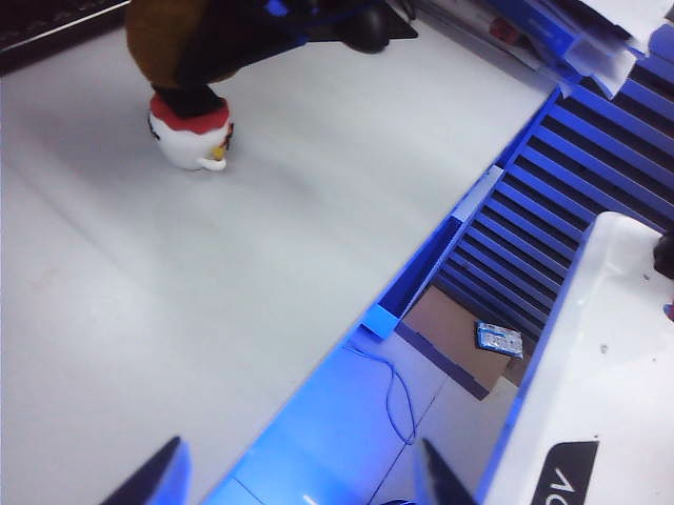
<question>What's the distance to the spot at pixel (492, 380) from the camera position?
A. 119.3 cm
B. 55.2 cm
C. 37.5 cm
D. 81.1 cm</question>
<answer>A</answer>
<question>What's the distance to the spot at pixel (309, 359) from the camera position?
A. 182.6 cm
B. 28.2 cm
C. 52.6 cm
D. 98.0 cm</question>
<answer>B</answer>
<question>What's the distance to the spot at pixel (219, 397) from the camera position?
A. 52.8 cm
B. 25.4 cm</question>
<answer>B</answer>
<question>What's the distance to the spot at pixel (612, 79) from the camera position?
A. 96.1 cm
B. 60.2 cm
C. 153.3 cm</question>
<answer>B</answer>
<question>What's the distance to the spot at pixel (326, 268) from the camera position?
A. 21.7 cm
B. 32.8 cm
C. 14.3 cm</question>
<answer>B</answer>
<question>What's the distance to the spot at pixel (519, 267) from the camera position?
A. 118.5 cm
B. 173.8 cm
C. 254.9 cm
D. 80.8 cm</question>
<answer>A</answer>
